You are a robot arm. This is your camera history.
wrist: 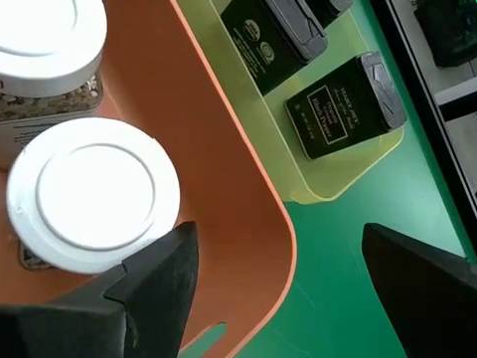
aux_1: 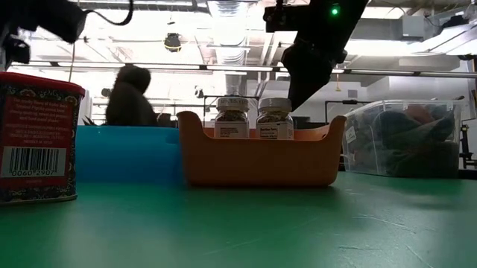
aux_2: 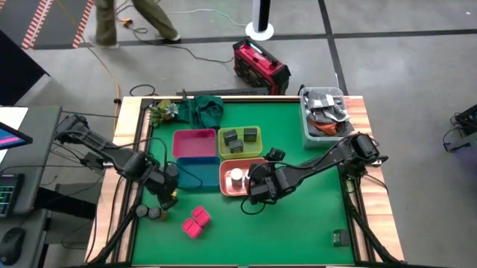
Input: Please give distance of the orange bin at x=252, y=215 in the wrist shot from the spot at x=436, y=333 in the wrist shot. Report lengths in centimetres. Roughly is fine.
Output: 11cm.
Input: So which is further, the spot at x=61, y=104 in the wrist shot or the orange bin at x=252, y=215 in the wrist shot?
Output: The orange bin at x=252, y=215 in the wrist shot.
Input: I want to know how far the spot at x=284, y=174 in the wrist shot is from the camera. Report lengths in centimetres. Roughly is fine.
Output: 20cm.
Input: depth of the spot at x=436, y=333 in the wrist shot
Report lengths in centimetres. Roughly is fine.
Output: 7cm.
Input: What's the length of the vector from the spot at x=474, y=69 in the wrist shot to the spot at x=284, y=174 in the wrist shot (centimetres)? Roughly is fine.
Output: 326cm.
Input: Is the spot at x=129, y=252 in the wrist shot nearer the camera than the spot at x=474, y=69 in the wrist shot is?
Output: Yes.
